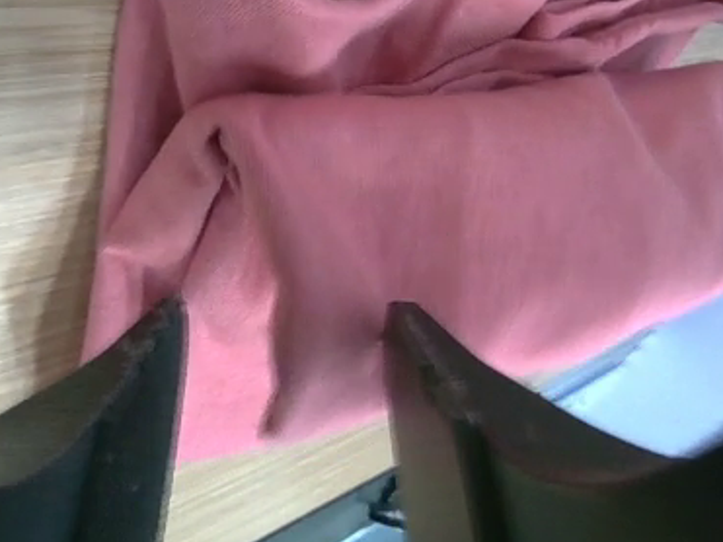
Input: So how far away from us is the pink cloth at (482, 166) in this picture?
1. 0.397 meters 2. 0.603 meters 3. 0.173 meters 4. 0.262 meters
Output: 3. 0.173 meters
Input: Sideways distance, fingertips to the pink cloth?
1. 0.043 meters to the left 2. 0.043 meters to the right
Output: 2. 0.043 meters to the right
